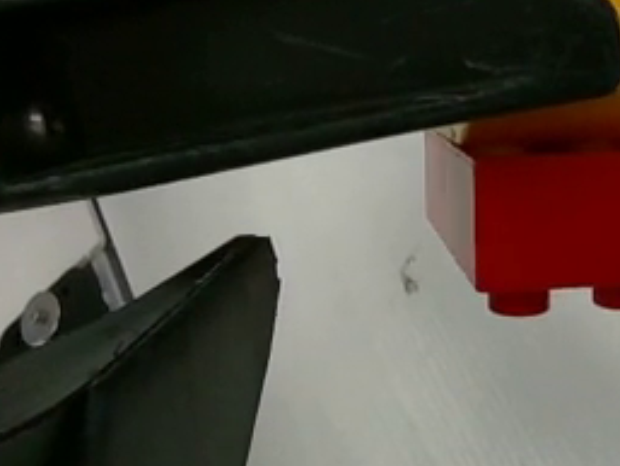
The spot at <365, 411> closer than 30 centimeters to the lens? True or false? false
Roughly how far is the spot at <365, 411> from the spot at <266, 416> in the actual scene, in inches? about 2.1 inches
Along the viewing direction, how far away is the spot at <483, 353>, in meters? about 0.399 meters
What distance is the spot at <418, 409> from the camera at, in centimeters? about 41.2 centimeters
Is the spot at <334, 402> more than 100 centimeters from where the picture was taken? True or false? false
